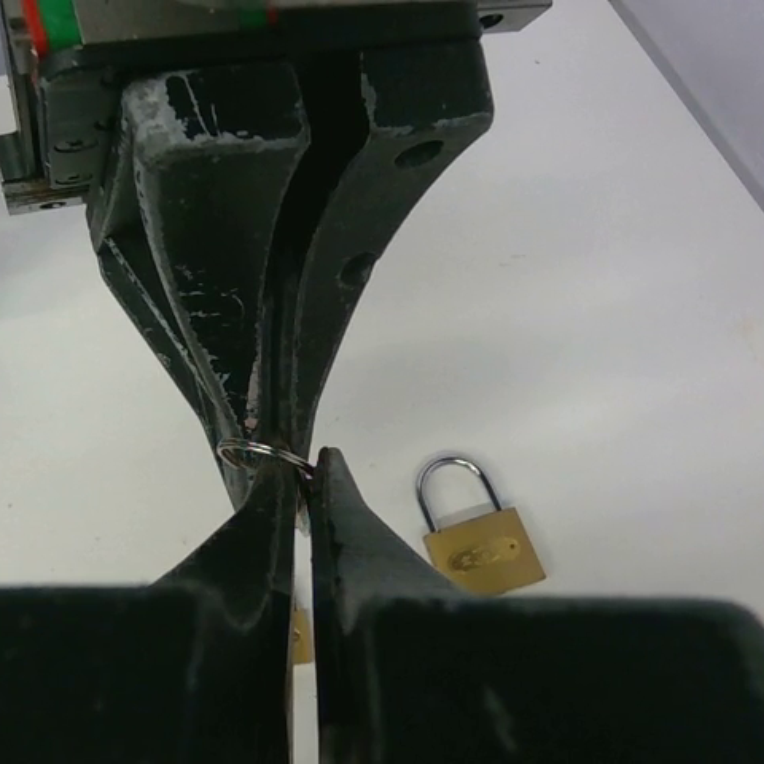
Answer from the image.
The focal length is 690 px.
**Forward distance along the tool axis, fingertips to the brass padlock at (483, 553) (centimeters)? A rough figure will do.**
Something like 12 centimeters.

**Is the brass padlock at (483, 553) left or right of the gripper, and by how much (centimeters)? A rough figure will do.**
From here, 11 centimeters to the right.

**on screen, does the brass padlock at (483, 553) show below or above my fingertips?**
In the image, the brass padlock at (483, 553) is below the fingertips.

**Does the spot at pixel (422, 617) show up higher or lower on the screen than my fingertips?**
In the image, the spot at pixel (422, 617) appears lower than the fingertips.

